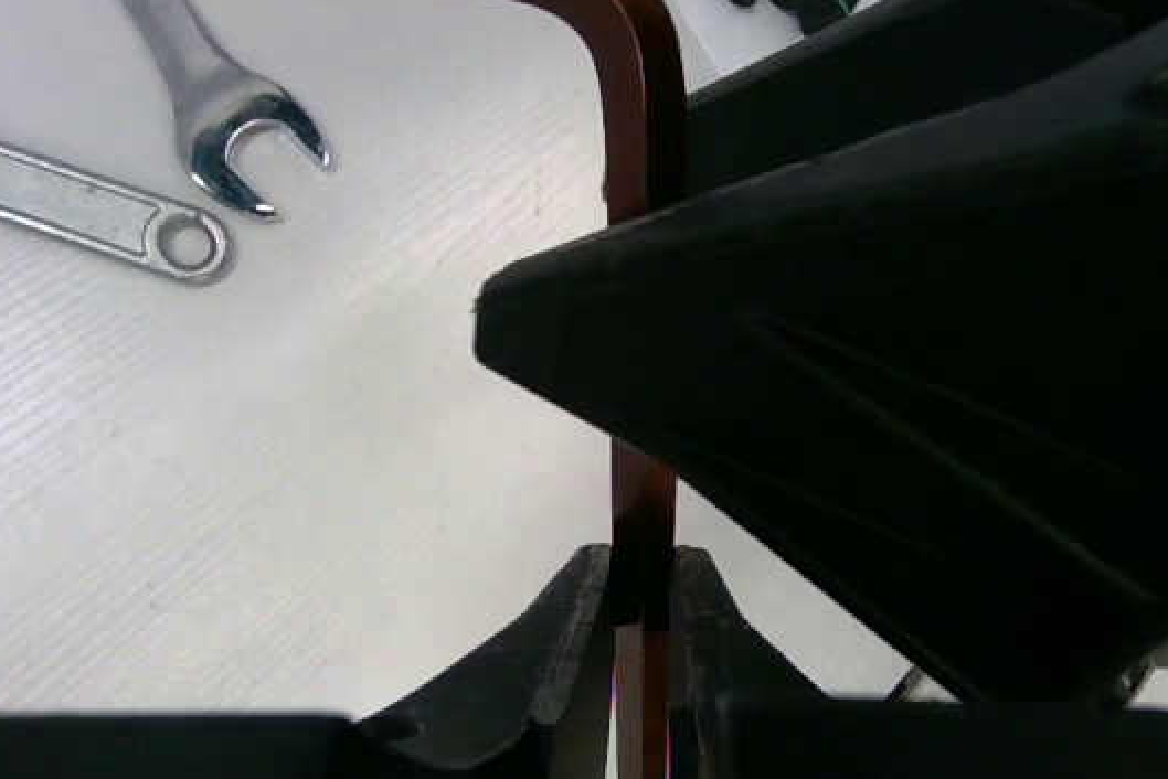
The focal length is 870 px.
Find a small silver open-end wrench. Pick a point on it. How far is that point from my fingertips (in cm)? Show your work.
Where the fingertips would meet: pixel (639, 566), depth ≈ 14.9 cm
Small silver open-end wrench: pixel (162, 235), depth ≈ 29.0 cm
Ahead = object depth - fingertip depth = 29.0 - 14.9 = 14.1 cm
Right of the fingertips ≈ -16.8 cm
Down from the fingertips ≈ -9.6 cm
Total distance = √(ahead² + right² + down²) = √(14.1² + (-16.8)² + (-9.6)²) = 23.9 cm
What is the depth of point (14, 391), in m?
0.276
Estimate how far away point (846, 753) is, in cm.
3.3
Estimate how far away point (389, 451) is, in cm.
32.7
